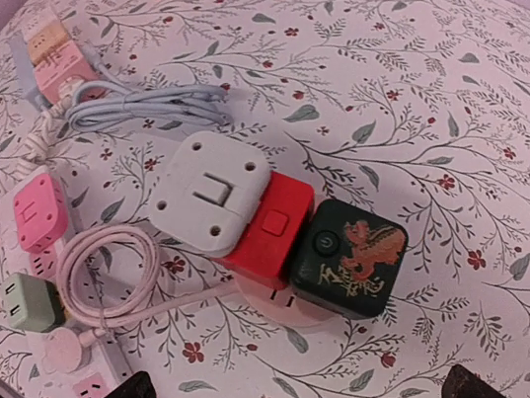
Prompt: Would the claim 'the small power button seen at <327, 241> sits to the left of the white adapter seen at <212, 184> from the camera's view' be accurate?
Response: No.

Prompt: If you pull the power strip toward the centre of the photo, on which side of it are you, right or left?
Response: Right.

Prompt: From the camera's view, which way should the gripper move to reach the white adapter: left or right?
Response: Left.

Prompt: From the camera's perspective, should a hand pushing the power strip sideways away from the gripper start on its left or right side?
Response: Right.

